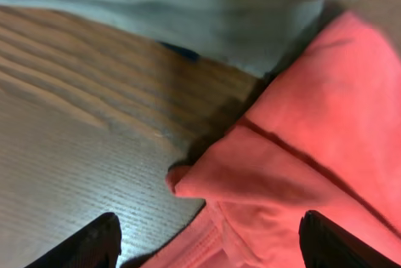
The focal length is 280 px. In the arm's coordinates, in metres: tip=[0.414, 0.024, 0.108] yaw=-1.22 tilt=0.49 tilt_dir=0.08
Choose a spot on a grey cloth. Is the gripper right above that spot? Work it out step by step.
Grey cloth: pixel (191, 9)
Going straight down, the gripper lands at: (191, 182)
Offset right in the picture ≈ -0.001 m
Offset up in the picture ≈ 0.104 m
Picture right, in the arm's axes = (cos(yaw), sin(yaw)) = (cos(-1.22), sin(-1.22)) = (0.344, -0.939)
Picture up, in the arm's axes = (-sin(yaw), cos(yaw)) = (0.939, 0.344)
Move = offset right · picture right + offset up · picture up = -0.001 · (0.344, -0.939) + 0.104 · (0.939, 0.344) = (0.097, 0.037) m
New position = tip + move = (0.414, 0.024) + (0.097, 0.037) = (0.511, 0.061) m
Length of the move = √(0.097² + 0.037²) = 0.104 m
Lined up (within 0.02 m)? 0.104 ≥ 0.02, so no
